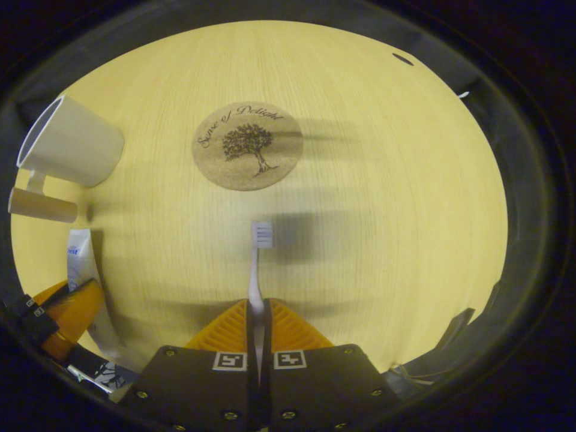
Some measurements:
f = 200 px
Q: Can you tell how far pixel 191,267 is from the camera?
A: 14.5 cm
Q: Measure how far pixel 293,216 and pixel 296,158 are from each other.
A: 5.9 cm
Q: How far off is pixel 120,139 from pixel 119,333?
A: 25.7 cm
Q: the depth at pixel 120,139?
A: 13.9 cm
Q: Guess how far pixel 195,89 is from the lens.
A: 17.2 cm
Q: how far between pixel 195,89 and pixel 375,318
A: 34.3 cm
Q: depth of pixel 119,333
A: 12.3 cm
